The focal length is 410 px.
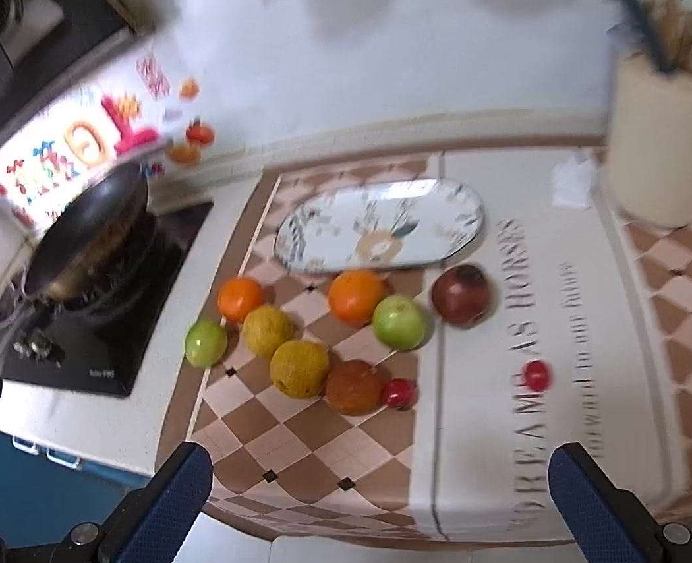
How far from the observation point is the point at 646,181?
1.298 ft

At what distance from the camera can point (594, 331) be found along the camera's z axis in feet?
1.224

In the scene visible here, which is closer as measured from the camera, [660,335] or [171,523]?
[171,523]

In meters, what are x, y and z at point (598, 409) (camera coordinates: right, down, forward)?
(0.240, 0.117, 0.321)

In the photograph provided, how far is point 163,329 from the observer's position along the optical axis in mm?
570

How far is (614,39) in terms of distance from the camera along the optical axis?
39.8cm

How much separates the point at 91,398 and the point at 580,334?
68.0 cm

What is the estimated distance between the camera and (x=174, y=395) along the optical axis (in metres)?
0.481

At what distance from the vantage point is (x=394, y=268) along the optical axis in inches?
19.97

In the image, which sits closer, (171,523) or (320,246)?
(171,523)

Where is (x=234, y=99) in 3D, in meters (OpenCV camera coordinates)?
(-0.199, -0.325, 0.654)

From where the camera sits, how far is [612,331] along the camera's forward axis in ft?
1.198

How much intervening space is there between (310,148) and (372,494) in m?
0.579

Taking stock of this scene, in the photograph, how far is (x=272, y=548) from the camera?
40.49 inches

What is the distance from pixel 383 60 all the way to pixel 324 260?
1.088 feet

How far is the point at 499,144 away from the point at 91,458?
31.47 inches

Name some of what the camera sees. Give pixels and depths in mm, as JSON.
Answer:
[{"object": "oval patterned plate", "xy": [382, 225], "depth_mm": 554}, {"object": "checked mat", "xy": [309, 449], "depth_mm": 388}, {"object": "dark red fruit", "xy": [462, 295], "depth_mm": 390}, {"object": "cream utensil holder", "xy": [669, 152], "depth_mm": 347}]

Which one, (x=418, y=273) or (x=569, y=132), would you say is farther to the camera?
(x=569, y=132)
